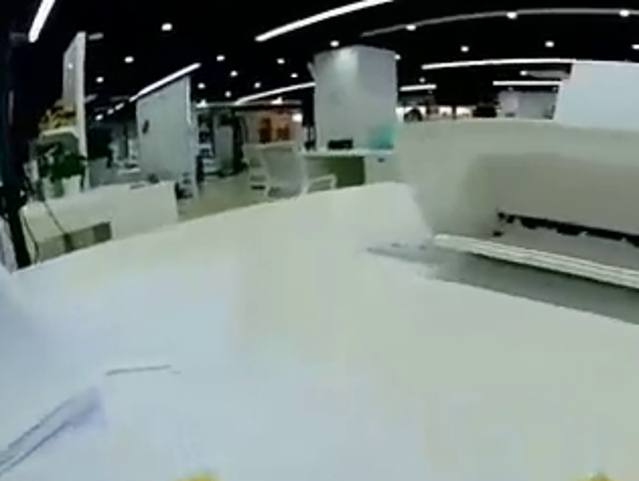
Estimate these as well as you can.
more distant of the white printer at (611, 197) / point (116, 203) ... Point (116, 203)
point (57, 228) depth ... 1802 mm
point (485, 331) distance from viewpoint ... 265 mm
depth reading for point (435, 376) ... 221 mm
true distance the white printer at (611, 197) to point (617, 291) ... 95 mm
point (102, 268) compared to point (617, 291), nearer ... Point (617, 291)
measured depth of point (368, 285) ... 382 mm
distance point (368, 285) to point (485, 331) ... 135 mm
